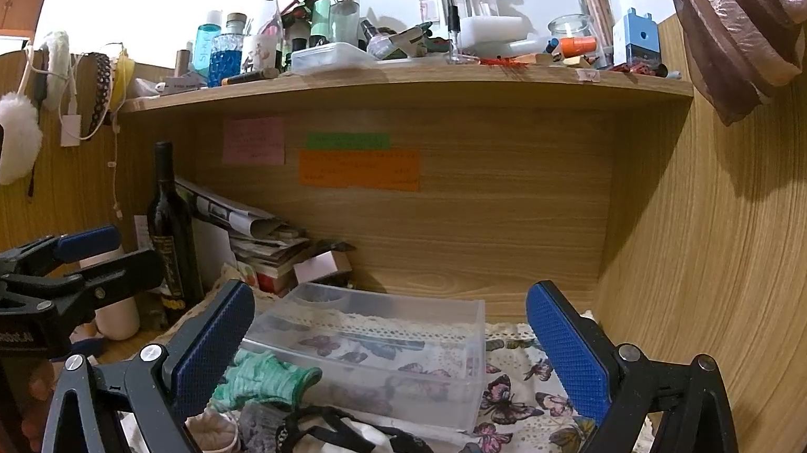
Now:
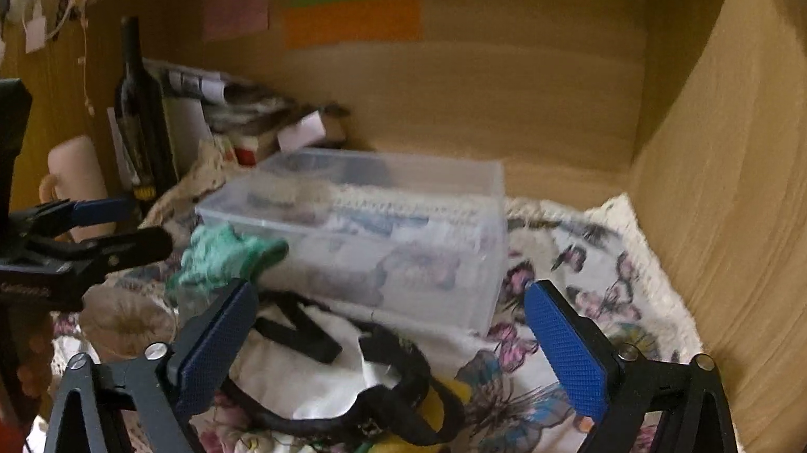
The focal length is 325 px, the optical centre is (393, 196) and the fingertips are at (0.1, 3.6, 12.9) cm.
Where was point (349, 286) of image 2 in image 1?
[365, 399]
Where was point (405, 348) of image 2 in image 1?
[417, 443]
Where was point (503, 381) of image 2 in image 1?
out of view
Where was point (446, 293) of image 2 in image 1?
[440, 403]
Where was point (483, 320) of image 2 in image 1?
[469, 422]
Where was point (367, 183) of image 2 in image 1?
[372, 314]
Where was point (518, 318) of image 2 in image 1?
[496, 420]
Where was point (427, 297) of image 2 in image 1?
[426, 406]
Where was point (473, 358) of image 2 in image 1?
[463, 448]
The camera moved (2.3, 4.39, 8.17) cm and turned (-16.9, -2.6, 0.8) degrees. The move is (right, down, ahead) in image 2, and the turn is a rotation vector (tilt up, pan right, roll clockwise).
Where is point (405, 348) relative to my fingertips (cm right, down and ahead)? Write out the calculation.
In image 1: (417, 443)
Lens distortion: too large to triangulate
Depth ≈ 13.4 cm
Right of the camera ≈ 0.5 cm
Down from the camera ≈ 6.8 cm
Offset = (right, down, depth) − fingertips = (0.5, 6.8, 13.4) − (0.1, 3.6, 12.9) = (0.4, 3.2, 0.5) cm
Between the fingers? no
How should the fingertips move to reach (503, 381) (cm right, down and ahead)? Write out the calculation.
In image 1: out of view, so can't triangulate
Depth ≈ 16.3 cm
Right of the camera ≈ 6.5 cm
Down from the camera ≈ 11.0 cm
Offset = (right, down, depth) − fingertips = (6.5, 11.0, 16.3) − (0.1, 3.6, 12.9) = (6.4, 7.4, 3.4) cm
Between the fingers? no
